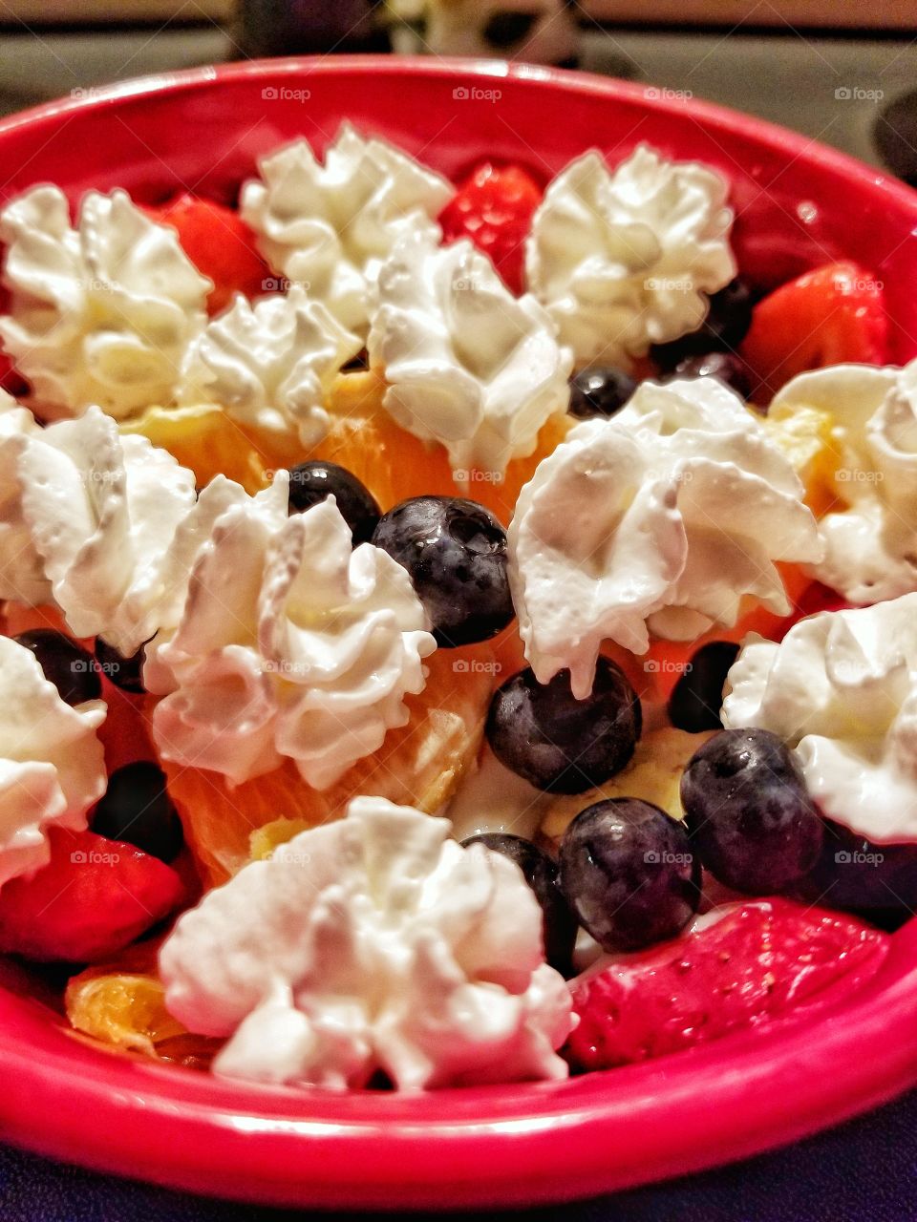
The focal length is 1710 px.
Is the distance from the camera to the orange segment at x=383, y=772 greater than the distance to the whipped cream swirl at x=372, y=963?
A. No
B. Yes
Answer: B
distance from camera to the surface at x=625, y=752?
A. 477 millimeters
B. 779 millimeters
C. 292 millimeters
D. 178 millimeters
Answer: D
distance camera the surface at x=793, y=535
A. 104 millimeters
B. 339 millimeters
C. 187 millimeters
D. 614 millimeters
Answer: C
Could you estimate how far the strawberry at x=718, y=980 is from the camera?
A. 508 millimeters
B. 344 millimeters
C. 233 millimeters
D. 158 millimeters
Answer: D
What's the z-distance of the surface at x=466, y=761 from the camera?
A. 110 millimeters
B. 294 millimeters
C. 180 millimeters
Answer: C
